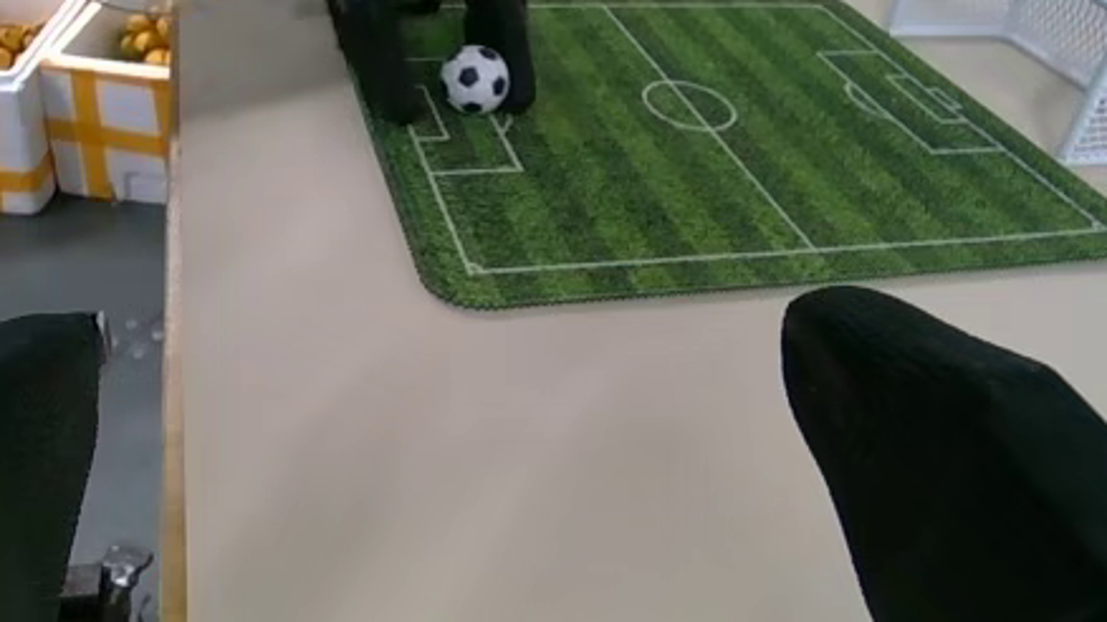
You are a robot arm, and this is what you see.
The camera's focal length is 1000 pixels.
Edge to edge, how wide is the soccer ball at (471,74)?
2.3 cm.

